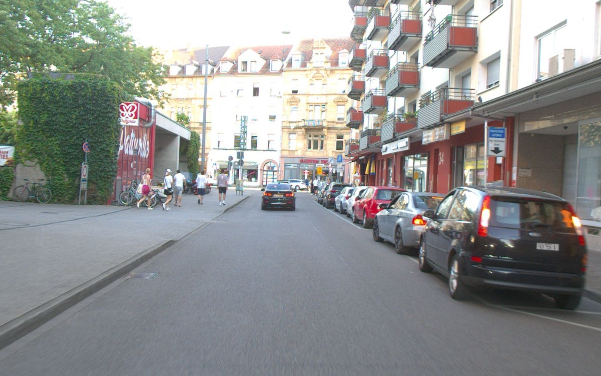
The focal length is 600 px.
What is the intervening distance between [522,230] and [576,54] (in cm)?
1017

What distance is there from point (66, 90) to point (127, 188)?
605 centimetres

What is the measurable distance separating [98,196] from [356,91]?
3515cm

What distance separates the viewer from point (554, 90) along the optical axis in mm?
15608

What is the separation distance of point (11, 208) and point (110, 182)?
4962mm

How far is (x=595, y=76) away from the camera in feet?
43.1

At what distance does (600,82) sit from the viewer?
1428 cm

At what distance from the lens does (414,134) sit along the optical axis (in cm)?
3140

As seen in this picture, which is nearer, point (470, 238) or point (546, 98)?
point (470, 238)

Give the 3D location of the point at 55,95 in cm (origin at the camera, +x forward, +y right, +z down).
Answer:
(2613, -1075, -386)

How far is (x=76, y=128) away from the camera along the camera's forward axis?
26.2 metres

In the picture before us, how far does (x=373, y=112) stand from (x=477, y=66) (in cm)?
2292

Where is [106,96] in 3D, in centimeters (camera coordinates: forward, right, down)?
(2615, -850, -382)

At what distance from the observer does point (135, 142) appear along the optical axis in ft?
104

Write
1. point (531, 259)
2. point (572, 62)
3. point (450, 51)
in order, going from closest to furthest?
1. point (531, 259)
2. point (572, 62)
3. point (450, 51)

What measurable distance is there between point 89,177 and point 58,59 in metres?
10.5

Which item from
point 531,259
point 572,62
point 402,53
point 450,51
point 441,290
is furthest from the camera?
point 402,53

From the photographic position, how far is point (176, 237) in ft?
51.1

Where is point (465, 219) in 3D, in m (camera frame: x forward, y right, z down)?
(8.60, 2.36, 0.43)

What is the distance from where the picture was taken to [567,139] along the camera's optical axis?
2011cm

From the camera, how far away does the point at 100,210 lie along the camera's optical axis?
2417 cm

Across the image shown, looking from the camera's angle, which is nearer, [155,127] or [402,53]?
[155,127]

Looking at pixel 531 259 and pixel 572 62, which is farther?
pixel 572 62
